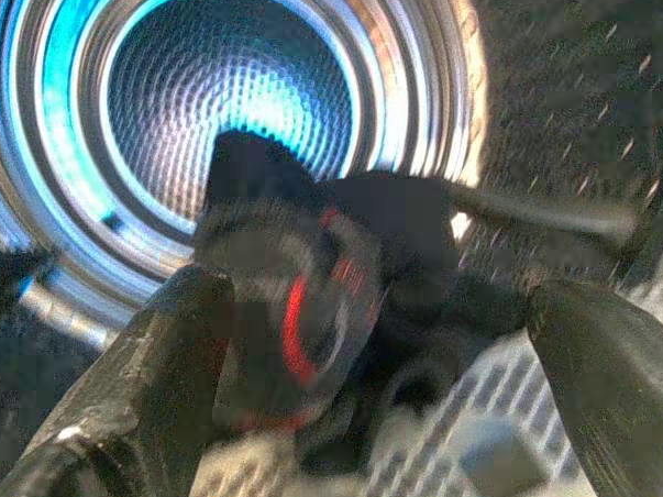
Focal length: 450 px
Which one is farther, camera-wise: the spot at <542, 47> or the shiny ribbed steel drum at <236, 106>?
My answer is the shiny ribbed steel drum at <236, 106>.
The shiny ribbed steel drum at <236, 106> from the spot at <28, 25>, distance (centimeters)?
23.4 centimeters or so.
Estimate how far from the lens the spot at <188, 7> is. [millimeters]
The camera is 547 millimeters from the spot at <188, 7>.
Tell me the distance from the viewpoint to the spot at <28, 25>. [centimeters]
I'd say 48.5 centimeters.
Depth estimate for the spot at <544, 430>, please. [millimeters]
Its depth is about 161 millimeters.
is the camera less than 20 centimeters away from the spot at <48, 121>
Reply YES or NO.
NO.
